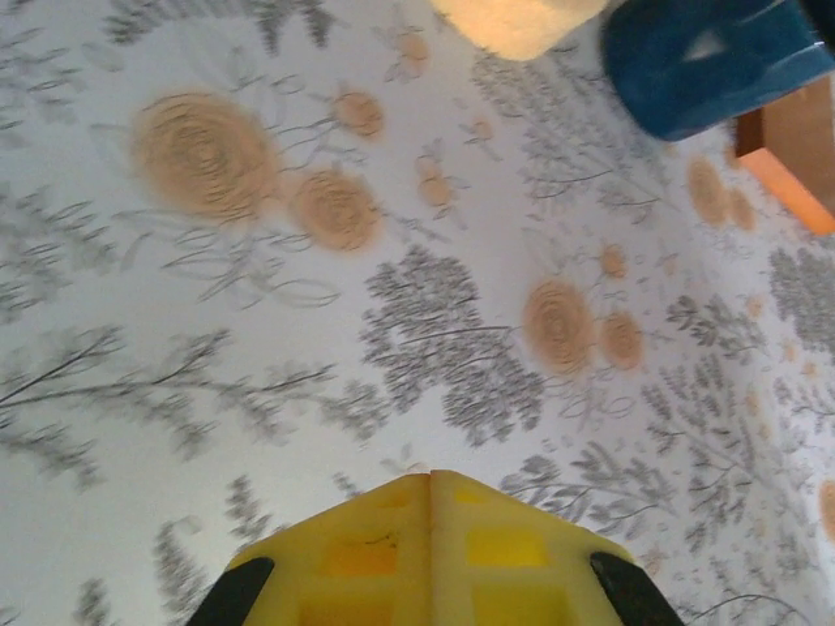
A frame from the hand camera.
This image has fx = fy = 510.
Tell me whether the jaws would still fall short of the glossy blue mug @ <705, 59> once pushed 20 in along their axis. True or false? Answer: false
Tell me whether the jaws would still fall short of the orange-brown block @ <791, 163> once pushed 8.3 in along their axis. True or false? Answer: true
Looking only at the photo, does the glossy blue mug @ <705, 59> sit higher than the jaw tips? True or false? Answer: true
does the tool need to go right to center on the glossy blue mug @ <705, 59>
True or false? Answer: true
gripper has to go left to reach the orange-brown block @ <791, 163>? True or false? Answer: false
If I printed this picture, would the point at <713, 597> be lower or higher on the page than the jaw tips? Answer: lower
